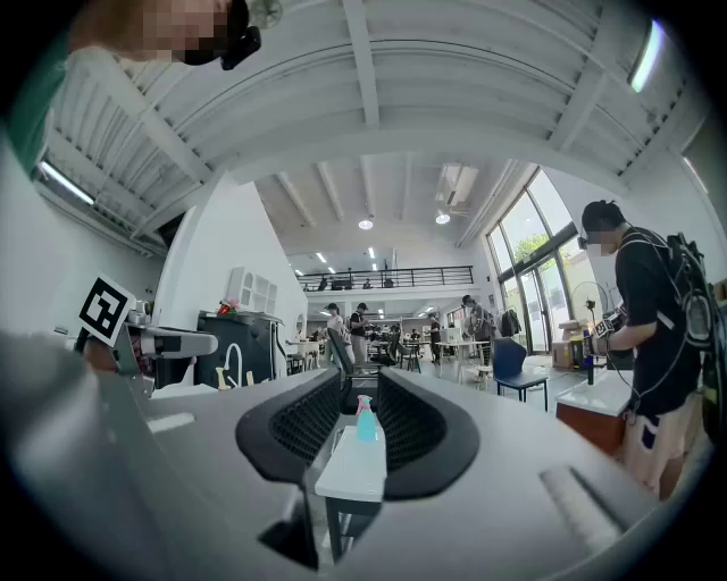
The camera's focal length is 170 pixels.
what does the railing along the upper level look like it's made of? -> dark metal
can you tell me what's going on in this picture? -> it's a fisheye view from a gripper in a big white workshop, with a spray bottle on a small white table ahead and several people standing around the room.
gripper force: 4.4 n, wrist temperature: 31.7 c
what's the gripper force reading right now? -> 4.4 n
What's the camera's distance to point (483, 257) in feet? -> 16.8 feet
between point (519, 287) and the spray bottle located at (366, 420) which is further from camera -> Point (519, 287)
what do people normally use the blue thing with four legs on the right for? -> sitting on
